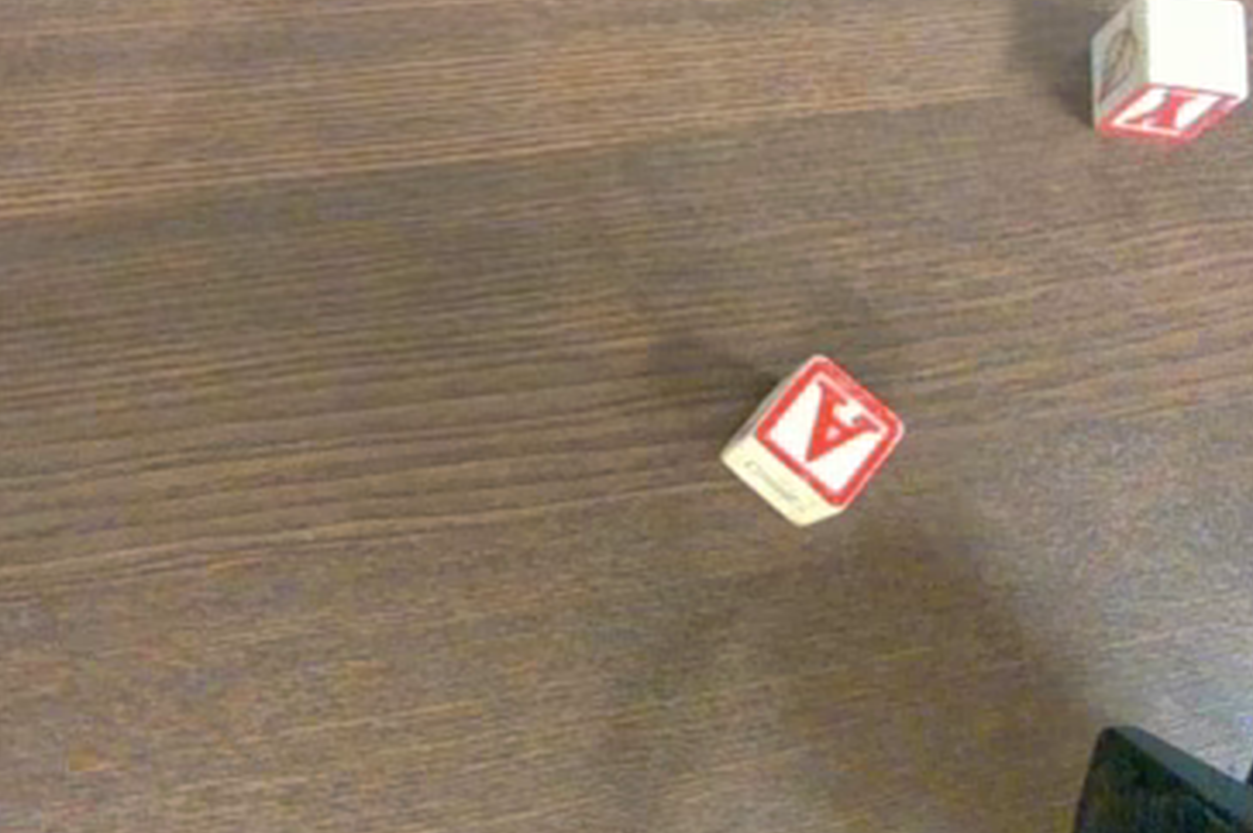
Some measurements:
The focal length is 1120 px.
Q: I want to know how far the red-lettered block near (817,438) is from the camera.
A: 280 mm
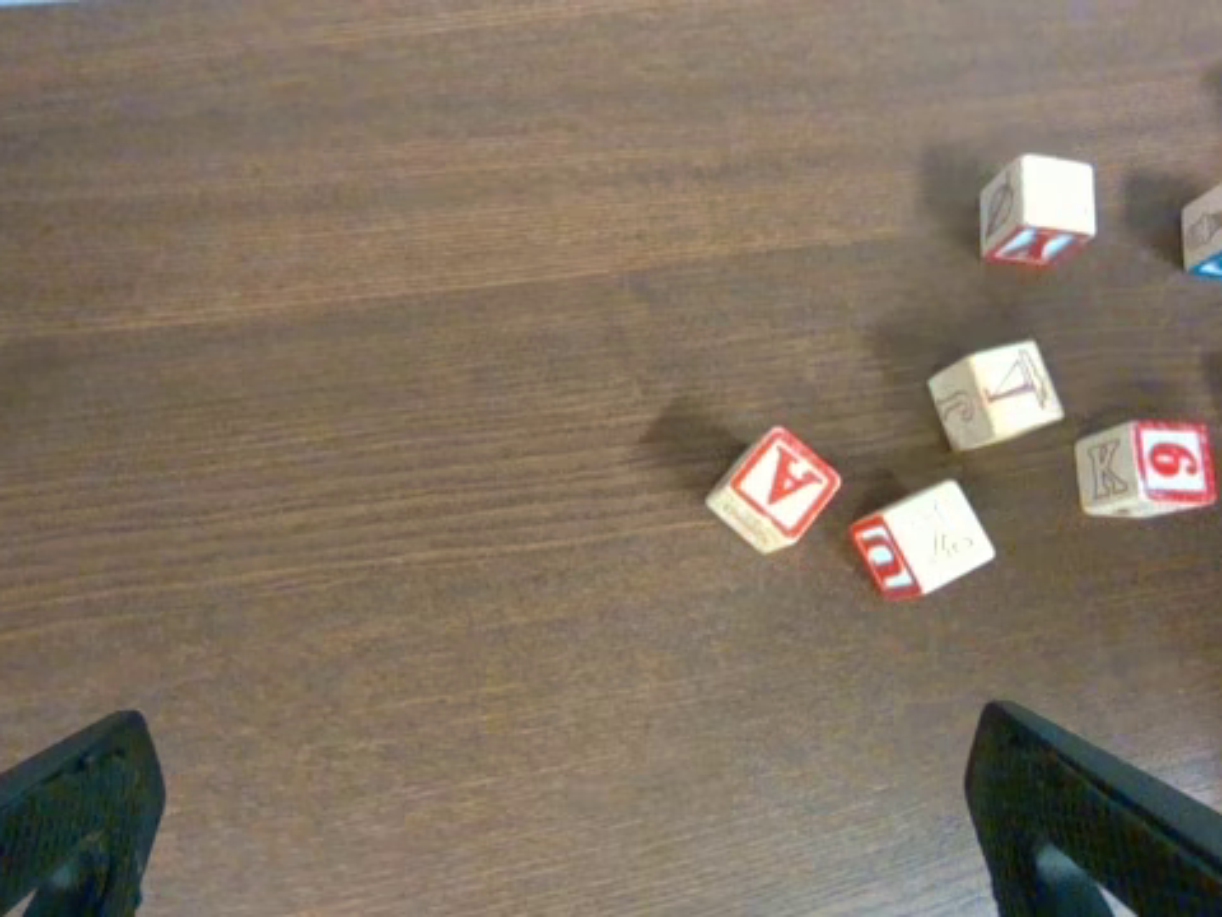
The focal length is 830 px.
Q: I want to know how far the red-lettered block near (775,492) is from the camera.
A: 280 mm
